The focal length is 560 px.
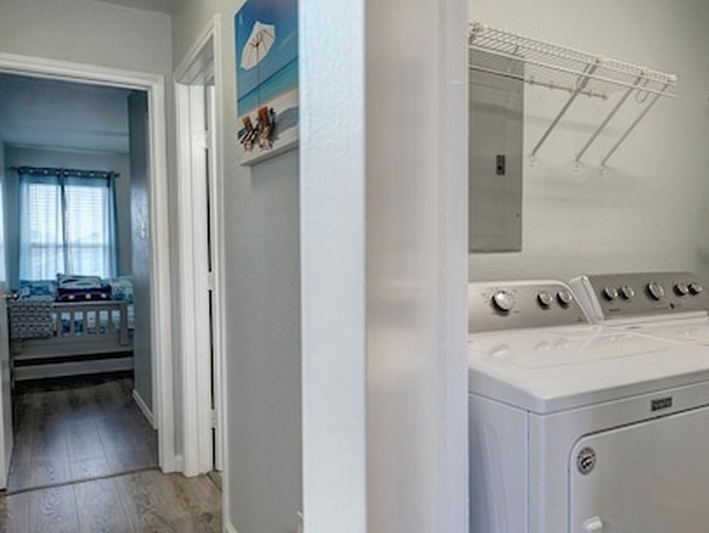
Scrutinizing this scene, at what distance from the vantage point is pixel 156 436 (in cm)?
360

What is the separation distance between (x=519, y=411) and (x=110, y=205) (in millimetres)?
7204

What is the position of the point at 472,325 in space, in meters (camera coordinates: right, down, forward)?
(0.33, 0.16, 1.50)

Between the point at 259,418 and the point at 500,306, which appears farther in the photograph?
the point at 259,418

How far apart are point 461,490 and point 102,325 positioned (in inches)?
219

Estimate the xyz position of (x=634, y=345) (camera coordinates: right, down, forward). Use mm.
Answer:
(701, 197, 1332)

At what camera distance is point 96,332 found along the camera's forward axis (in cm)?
568

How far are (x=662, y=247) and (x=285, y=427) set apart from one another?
1.74 metres

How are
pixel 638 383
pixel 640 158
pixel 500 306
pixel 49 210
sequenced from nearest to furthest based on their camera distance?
pixel 638 383 → pixel 500 306 → pixel 640 158 → pixel 49 210

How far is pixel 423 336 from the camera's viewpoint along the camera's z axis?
657mm

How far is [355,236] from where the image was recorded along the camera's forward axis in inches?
13.4

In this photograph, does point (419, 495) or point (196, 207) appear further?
point (196, 207)

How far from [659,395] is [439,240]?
64 centimetres

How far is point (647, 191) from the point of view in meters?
2.25

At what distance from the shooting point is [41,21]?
2.78 m

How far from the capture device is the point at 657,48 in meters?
2.25

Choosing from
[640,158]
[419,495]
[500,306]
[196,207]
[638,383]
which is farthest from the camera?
[196,207]

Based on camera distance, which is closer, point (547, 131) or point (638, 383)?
point (638, 383)

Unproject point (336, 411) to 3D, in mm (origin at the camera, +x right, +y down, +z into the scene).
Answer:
(-10, 89, 342)

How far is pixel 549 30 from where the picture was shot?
200 cm

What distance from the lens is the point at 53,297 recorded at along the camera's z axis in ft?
19.5

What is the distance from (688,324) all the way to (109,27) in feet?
9.64

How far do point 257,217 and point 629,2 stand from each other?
171 cm
